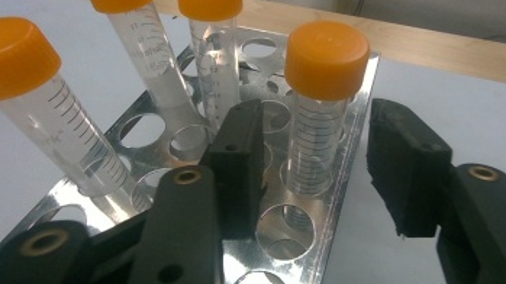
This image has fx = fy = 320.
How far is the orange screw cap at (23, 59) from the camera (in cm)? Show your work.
True size ≈ 1.8 cm
Endpoints: (23, 19), (23, 93)
Apparent size = 93 − 19 = 74 px
Distance from the camera = focal length × true size ÷ apparent size = 320 × 1.8 ÷ 74 = 7.8 cm
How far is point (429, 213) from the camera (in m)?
0.07
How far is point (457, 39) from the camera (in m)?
0.35
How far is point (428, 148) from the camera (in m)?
0.07
